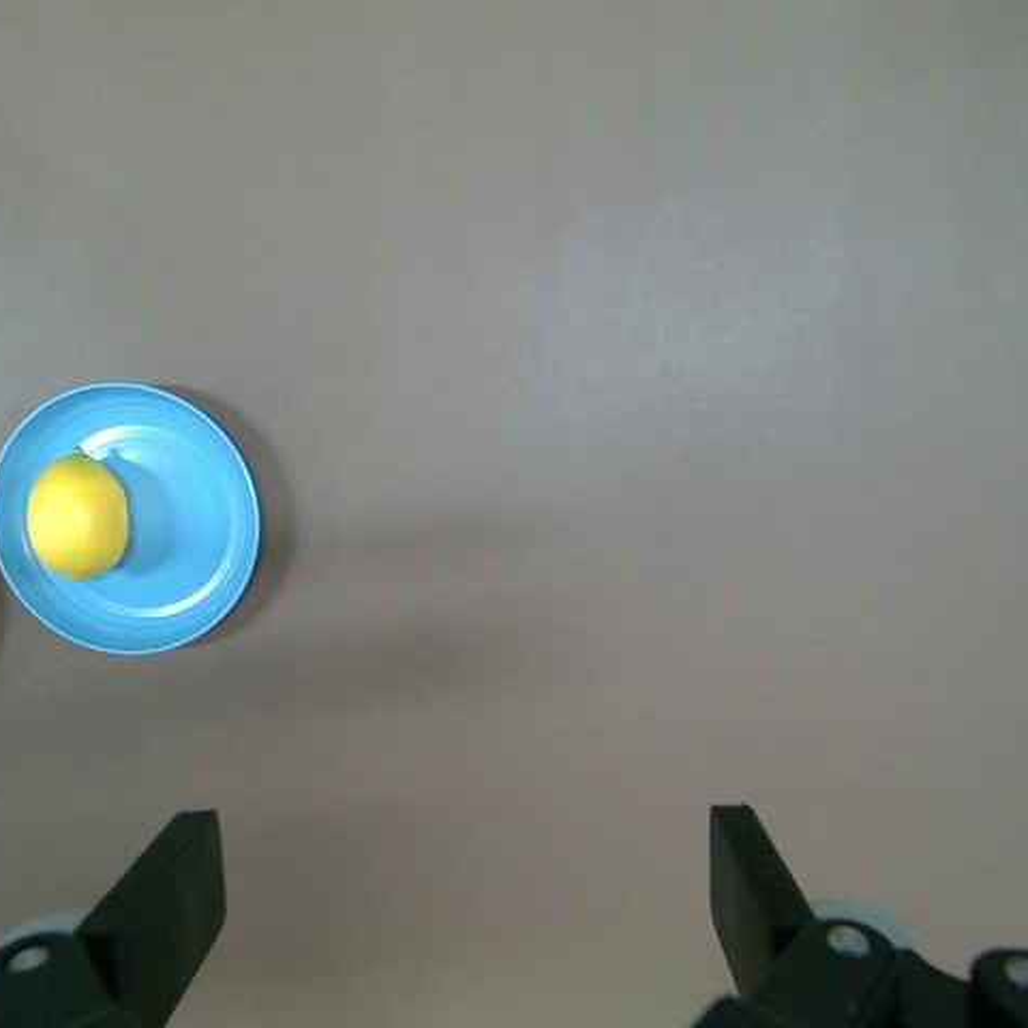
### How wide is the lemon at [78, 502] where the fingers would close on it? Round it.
7 centimeters

